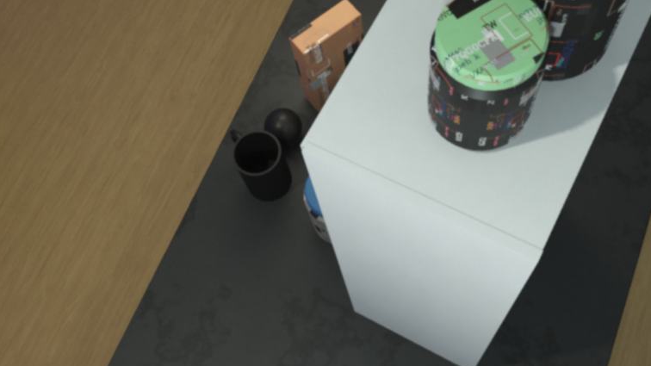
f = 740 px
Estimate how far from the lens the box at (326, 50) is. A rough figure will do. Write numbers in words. one thousand five millimetres
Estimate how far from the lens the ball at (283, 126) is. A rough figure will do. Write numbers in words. one thousand sixty-seven millimetres
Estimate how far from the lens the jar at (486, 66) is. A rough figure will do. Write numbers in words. four hundred fourteen millimetres
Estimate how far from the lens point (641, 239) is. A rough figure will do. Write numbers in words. one thousand six millimetres
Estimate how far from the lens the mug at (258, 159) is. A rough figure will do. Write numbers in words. one thousand ninety-four millimetres
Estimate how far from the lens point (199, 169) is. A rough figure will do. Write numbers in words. two thousand one hundred twenty-nine millimetres
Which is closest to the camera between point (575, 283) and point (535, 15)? point (535, 15)
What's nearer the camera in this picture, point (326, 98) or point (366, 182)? point (366, 182)
